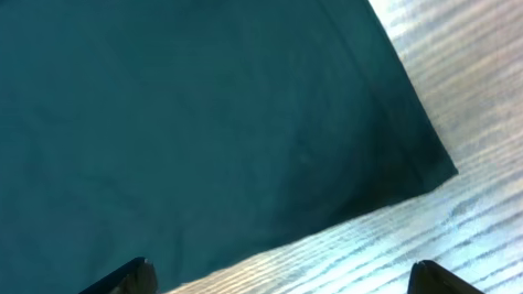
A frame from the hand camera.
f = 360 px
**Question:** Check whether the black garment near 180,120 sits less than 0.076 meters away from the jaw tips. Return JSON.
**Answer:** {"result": false}

